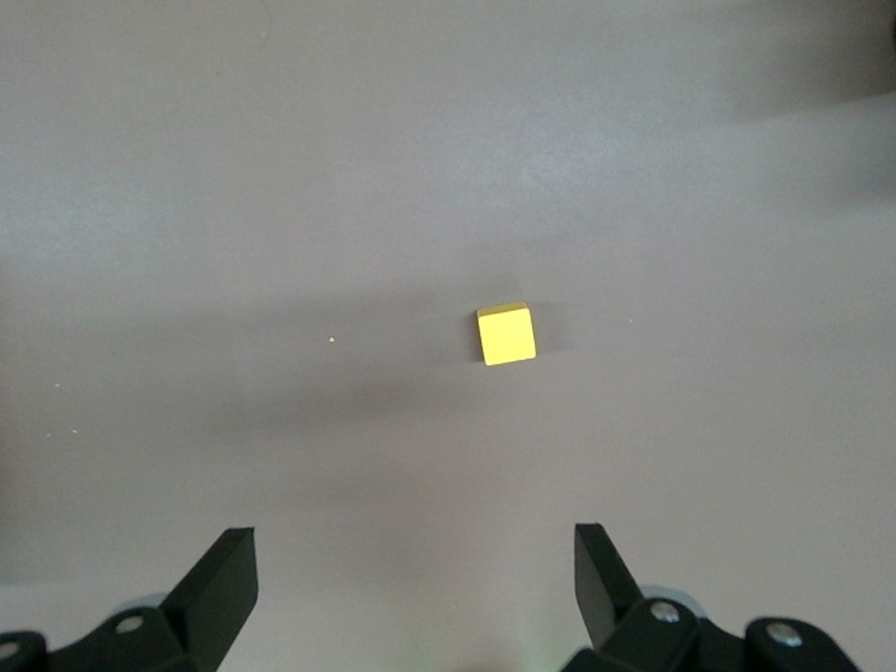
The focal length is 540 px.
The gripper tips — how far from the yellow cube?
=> Close to 0.388 metres.
